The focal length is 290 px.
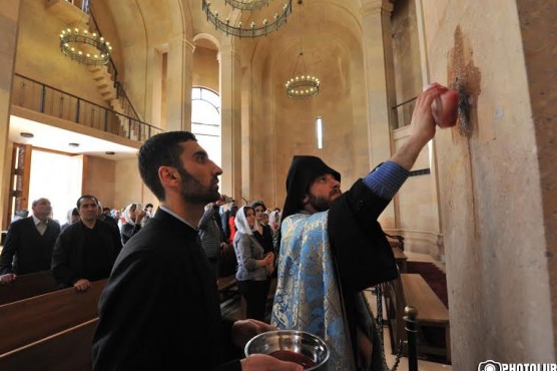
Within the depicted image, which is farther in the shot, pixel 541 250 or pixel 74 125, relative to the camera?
pixel 74 125

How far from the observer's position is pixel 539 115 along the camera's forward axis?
67 centimetres

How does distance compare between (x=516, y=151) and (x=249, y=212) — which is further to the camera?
(x=249, y=212)

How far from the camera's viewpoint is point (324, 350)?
3.09ft

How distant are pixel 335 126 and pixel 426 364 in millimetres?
16642

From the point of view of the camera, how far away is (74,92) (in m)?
12.2

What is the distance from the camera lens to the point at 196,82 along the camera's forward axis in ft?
59.1

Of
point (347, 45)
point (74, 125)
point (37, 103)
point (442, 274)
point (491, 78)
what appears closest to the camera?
point (491, 78)

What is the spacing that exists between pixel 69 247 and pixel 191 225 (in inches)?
117

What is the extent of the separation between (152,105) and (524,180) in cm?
1487

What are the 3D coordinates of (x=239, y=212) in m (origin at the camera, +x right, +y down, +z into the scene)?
(-0.54, 0.37, 4.06)

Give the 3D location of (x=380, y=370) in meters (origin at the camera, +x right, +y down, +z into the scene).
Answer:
(0.50, 0.92, 1.47)

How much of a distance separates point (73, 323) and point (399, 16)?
15.2 meters

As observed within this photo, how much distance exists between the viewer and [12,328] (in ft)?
7.23

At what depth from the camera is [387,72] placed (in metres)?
10.9

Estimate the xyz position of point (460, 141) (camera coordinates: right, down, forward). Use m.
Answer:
(0.68, -0.16, 1.12)

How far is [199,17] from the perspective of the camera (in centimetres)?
1310

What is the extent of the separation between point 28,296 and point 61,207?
10099 millimetres

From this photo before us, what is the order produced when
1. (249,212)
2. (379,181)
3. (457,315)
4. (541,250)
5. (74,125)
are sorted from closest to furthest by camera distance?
(541,250) < (379,181) < (457,315) < (249,212) < (74,125)

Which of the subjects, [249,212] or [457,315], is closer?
[457,315]

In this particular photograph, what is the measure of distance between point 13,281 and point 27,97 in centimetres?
1024

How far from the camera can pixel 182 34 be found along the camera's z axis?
12.3 m

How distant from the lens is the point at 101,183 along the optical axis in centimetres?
1259
